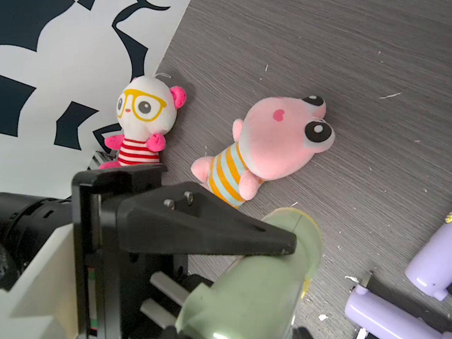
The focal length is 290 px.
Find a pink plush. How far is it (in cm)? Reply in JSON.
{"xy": [284, 133], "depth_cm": 33.1}
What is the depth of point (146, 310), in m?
0.147
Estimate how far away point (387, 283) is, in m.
0.328
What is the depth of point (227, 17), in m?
0.515
